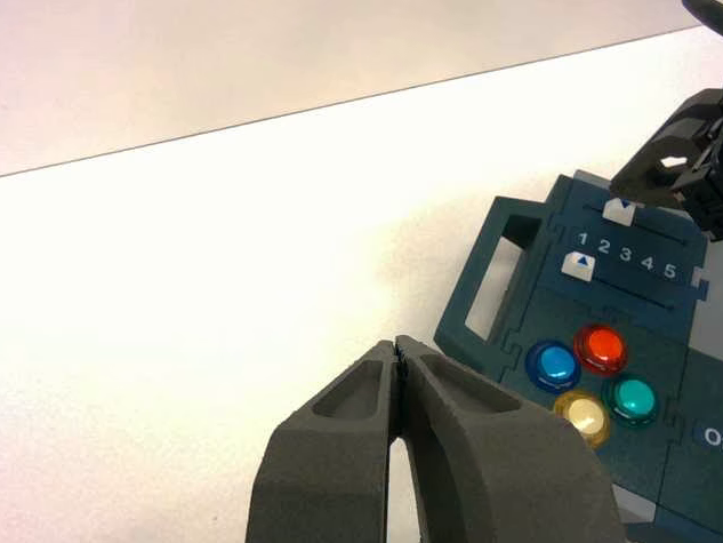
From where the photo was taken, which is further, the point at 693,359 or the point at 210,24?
the point at 210,24

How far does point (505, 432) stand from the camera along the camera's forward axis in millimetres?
81

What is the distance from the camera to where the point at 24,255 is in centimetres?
43.8

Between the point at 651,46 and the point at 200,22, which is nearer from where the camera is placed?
the point at 200,22

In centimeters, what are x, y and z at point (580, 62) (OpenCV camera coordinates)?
(24.6, -23.5, 55.1)

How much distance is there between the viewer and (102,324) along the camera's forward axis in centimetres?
40.9

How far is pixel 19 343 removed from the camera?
15.77 inches

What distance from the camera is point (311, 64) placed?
18.53 inches

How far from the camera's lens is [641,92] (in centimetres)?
53.0

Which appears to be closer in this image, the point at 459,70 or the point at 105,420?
the point at 105,420

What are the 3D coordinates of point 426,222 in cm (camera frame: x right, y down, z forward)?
(6.0, -4.5, 45.4)

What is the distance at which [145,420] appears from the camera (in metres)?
0.37

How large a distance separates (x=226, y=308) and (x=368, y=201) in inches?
6.34

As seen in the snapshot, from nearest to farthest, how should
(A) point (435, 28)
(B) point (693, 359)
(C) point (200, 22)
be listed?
(B) point (693, 359) → (C) point (200, 22) → (A) point (435, 28)

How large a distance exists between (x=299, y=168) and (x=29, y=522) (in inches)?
13.95

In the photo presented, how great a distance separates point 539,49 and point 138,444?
0.54 meters

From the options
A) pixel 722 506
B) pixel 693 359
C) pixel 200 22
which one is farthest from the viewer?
pixel 200 22

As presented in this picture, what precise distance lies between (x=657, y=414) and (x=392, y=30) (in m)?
0.39

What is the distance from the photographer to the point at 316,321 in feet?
1.34

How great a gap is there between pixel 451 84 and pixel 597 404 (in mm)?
378

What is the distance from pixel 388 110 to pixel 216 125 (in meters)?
0.18

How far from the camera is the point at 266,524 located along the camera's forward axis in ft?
0.22

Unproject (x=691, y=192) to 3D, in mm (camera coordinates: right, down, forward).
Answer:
(156, -37, 231)
